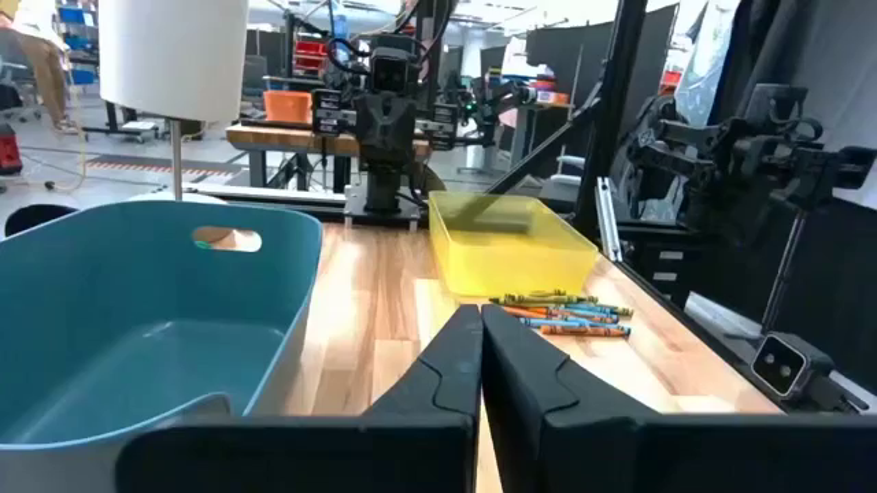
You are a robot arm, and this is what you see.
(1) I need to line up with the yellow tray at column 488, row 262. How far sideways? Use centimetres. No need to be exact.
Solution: Right by 4 cm.
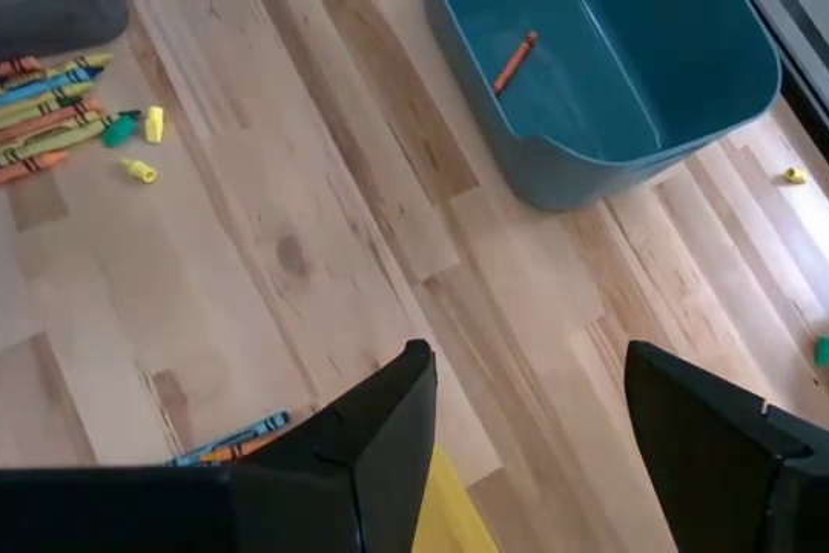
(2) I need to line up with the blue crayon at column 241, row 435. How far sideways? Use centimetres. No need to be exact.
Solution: Left by 17 cm.
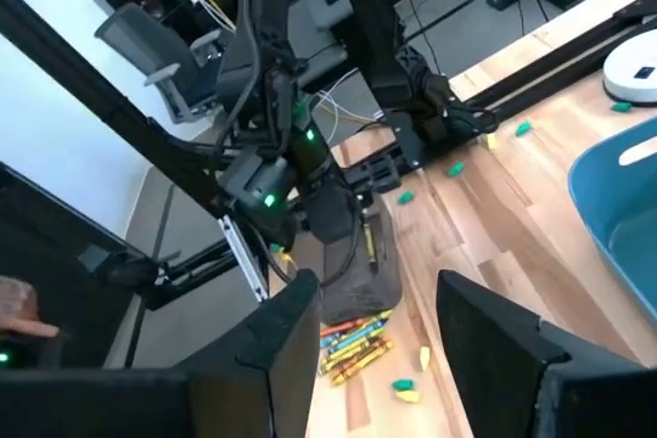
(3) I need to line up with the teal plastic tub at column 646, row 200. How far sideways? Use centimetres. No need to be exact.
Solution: Right by 31 cm.
